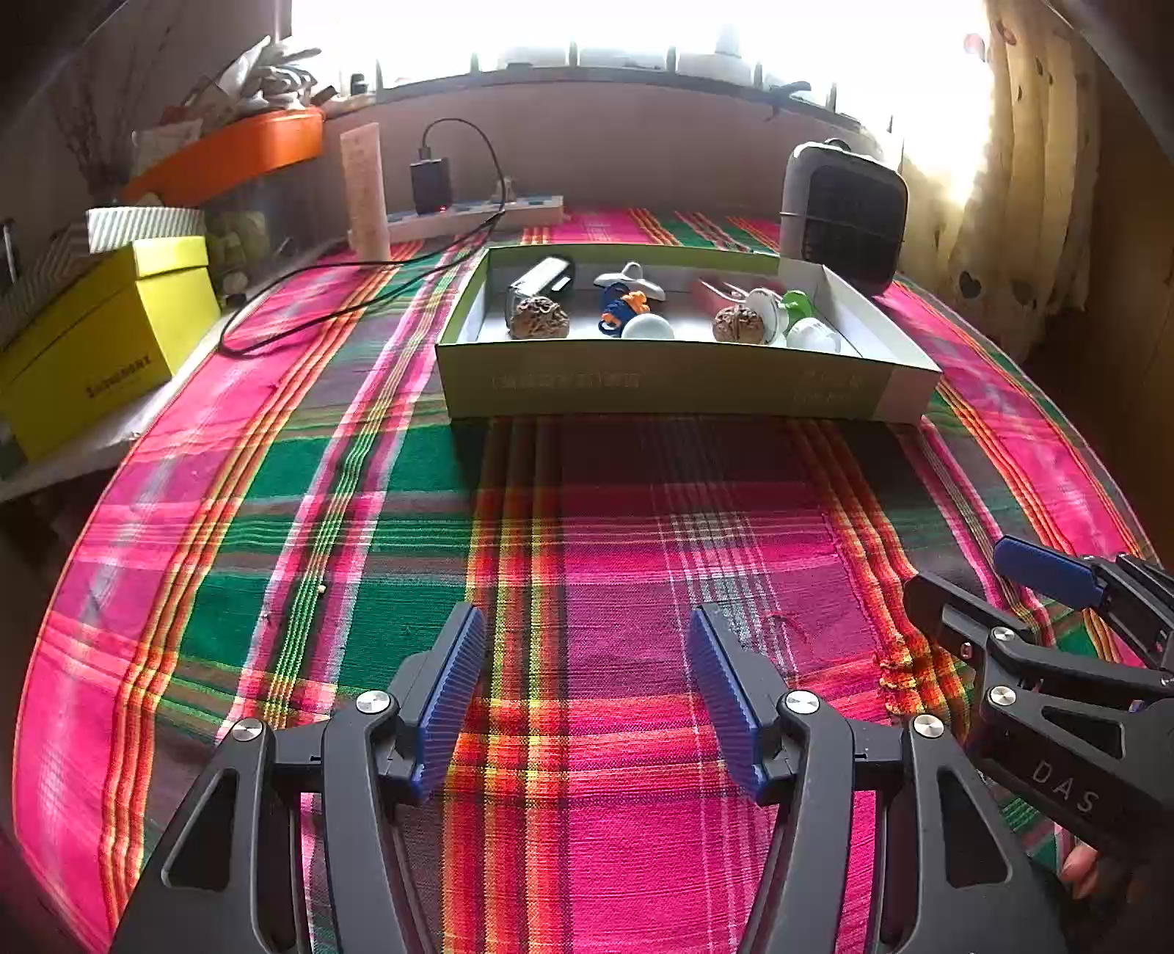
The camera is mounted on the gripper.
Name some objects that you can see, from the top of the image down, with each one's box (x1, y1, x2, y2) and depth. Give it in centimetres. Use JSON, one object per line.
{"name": "black gray speaker", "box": [780, 142, 908, 295], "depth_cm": 27.4}
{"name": "black power adapter", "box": [410, 147, 453, 215], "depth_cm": 40.1}
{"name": "white power strip", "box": [388, 196, 564, 244], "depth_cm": 41.6}
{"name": "blue and orange toy", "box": [598, 282, 650, 338], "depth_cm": 22.8}
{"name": "white ball", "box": [621, 313, 675, 340], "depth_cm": 19.9}
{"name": "white ball", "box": [787, 317, 841, 354], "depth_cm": 20.5}

